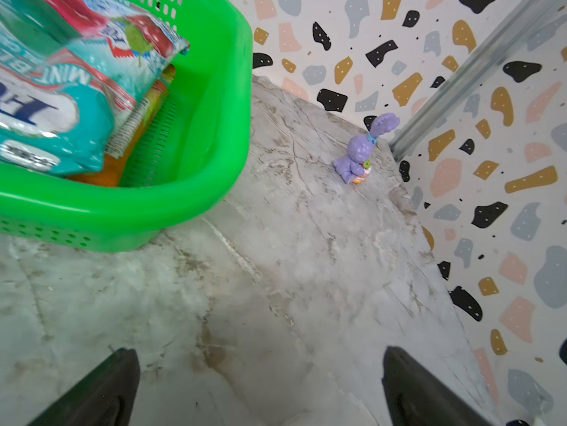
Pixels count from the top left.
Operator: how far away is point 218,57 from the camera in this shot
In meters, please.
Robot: About 0.235 meters
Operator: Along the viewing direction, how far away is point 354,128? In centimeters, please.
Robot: About 46.3 centimeters
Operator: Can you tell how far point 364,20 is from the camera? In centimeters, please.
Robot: About 38.1 centimeters
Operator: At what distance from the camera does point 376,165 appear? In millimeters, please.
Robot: About 422 millimeters
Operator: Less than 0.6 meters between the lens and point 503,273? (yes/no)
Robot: Yes
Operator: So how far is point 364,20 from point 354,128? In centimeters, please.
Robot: About 14.5 centimeters
